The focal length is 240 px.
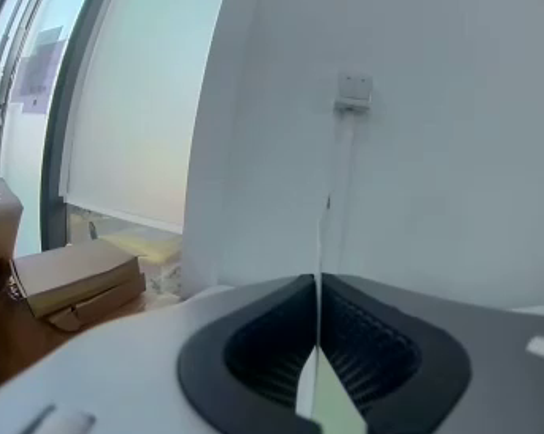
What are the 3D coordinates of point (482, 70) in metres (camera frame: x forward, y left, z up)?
(0.416, -0.574, 0.382)

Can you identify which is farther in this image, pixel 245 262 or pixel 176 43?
pixel 176 43

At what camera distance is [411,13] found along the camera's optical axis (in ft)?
1.38

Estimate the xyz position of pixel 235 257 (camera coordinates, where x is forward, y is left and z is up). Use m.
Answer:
(0.600, 0.089, -0.099)

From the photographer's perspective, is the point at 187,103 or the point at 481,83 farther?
the point at 187,103

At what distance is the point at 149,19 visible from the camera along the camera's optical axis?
86.6 cm

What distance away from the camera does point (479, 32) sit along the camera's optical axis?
39.1 cm

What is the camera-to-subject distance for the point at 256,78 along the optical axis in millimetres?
519

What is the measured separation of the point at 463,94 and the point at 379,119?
0.26 m

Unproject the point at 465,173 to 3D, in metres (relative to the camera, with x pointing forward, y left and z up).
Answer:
(0.481, -0.487, 0.090)

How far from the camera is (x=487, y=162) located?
1.524 ft

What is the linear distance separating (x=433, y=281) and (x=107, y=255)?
2.609ft

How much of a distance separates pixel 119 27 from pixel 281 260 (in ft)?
4.37

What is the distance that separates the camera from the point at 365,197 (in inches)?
21.00

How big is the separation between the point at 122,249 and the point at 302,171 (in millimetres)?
477

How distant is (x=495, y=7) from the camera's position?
1.163 ft

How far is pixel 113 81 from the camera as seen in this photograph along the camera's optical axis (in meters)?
0.94

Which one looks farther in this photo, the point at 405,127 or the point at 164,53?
the point at 164,53

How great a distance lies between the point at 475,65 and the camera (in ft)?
1.37

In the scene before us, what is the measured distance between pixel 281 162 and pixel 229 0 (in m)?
0.46

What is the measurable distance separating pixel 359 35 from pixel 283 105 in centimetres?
27.4
